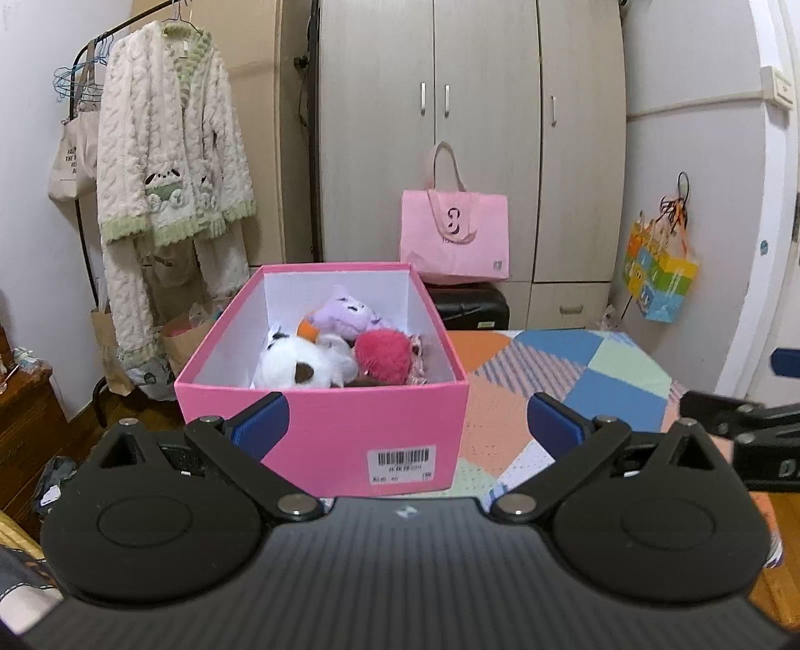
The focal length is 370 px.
Question: Assuming the pink tote and the fluffy pink pom toy were identical in real size, which would cover fewer pixels, the fluffy pink pom toy or the pink tote?
Answer: the pink tote

Question: If the fluffy pink pom toy and the pink tote swapped places, would the fluffy pink pom toy look bigger to the camera afterward?
Answer: no

